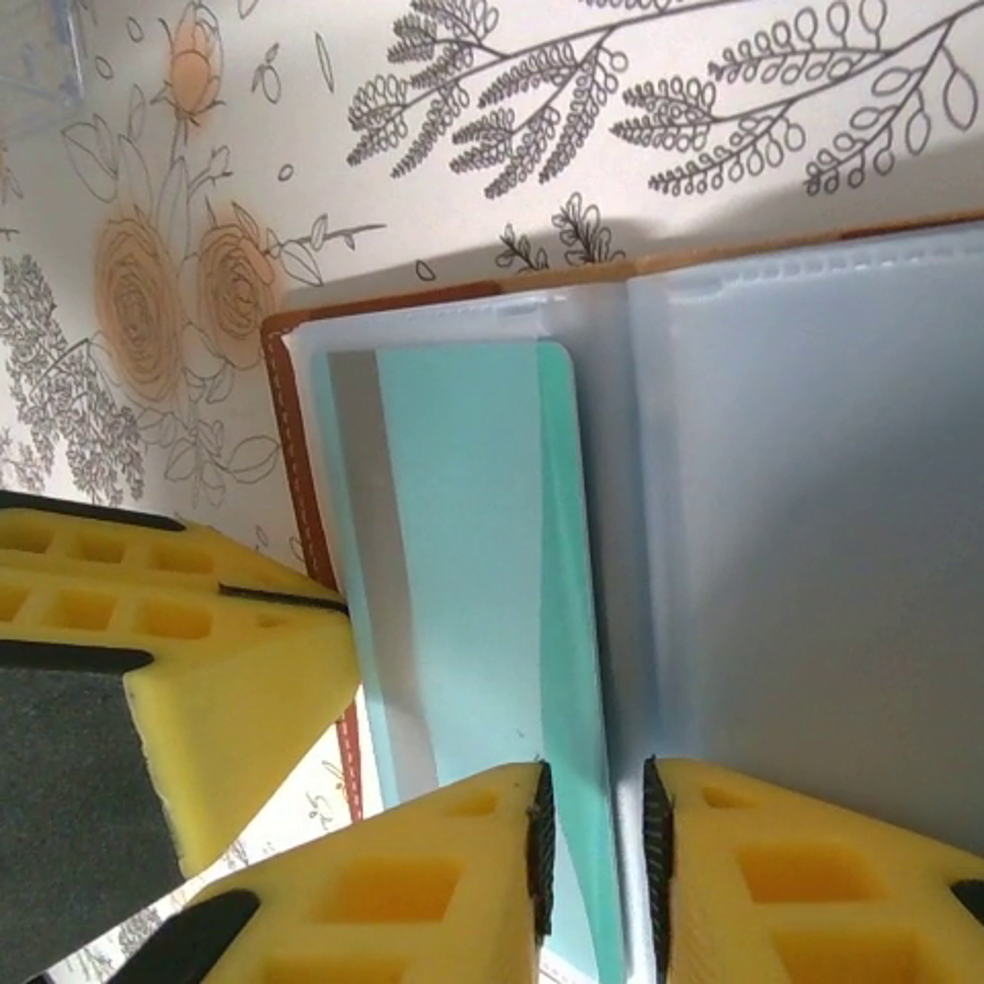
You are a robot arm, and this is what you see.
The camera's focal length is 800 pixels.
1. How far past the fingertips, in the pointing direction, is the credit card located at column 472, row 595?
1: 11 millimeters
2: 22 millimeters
2
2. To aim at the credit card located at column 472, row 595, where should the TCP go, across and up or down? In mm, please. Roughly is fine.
left 17 millimeters, up 14 millimeters
